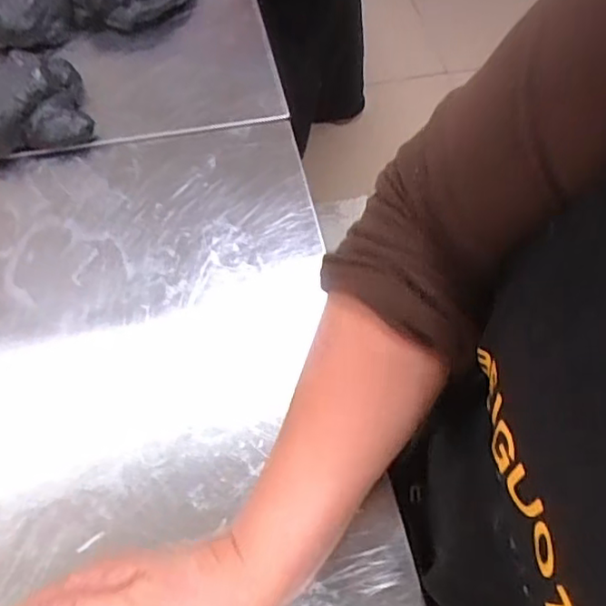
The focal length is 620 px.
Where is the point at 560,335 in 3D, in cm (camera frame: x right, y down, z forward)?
(8.4, 1.0, 20.1)

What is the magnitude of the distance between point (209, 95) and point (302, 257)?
179 millimetres

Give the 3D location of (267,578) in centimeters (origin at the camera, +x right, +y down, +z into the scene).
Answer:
(-1.6, 12.2, 28.4)

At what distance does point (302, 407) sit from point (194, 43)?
1.280ft

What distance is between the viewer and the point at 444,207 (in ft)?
0.95

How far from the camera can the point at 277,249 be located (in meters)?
0.46

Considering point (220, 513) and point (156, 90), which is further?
point (156, 90)

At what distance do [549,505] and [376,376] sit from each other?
0.11 metres

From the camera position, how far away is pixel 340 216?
1580mm

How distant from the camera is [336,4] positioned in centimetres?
111.8

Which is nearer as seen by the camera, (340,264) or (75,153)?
(340,264)

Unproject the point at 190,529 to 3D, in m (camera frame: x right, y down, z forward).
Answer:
(-0.065, 0.131, 0.373)

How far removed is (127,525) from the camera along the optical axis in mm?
373

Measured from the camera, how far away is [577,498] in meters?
0.20

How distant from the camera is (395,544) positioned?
0.37 m

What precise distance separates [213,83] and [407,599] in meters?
0.42

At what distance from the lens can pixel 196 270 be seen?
1.517 feet

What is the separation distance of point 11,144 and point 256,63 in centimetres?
20.7

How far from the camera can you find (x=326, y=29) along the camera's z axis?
47.95 inches

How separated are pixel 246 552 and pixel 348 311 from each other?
12.0 centimetres

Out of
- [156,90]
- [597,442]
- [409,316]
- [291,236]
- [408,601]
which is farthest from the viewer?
[156,90]

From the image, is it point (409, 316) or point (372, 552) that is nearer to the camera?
point (409, 316)

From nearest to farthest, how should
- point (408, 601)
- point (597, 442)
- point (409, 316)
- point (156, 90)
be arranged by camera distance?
point (597, 442) < point (409, 316) < point (408, 601) < point (156, 90)
